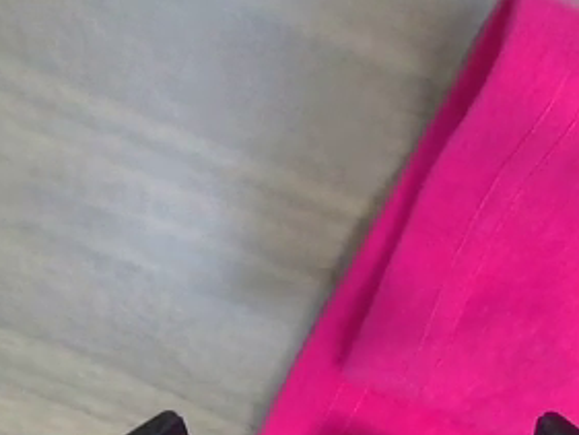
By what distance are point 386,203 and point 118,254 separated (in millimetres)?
68

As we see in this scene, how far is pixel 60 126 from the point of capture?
0.20 m

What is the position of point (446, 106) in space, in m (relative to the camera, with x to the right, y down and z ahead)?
(0.036, -0.025, 0.188)

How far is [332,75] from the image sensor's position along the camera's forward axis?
189 mm

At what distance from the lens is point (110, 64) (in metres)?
0.19

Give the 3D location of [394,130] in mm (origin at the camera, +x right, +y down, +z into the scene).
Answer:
(25, -20, 191)

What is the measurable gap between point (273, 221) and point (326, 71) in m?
0.04

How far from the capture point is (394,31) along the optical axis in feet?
0.61

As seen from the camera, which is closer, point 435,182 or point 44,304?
point 435,182

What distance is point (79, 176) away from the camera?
20.2 cm

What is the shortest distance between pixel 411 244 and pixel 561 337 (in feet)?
0.15

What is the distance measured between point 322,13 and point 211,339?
0.09m

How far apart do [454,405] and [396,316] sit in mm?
29

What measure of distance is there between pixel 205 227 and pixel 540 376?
93 millimetres

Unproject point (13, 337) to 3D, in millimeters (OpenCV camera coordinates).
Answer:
(-71, 31, 216)

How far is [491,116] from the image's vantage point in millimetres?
186

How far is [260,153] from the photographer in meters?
0.20

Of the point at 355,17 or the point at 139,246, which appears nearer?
the point at 355,17

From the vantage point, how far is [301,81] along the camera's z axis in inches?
7.50

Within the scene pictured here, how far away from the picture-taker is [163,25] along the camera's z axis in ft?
0.62
